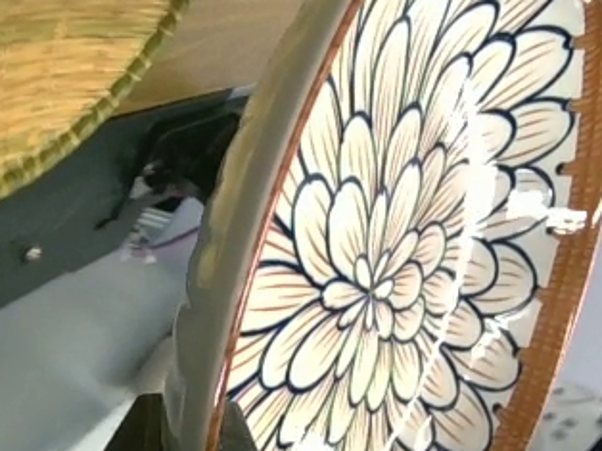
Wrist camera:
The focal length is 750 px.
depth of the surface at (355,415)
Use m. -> 0.202
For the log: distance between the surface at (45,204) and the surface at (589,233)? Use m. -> 0.253
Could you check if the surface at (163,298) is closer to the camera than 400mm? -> no
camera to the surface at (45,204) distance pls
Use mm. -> 374
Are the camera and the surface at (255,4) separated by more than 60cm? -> no
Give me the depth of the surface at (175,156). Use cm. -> 48.8
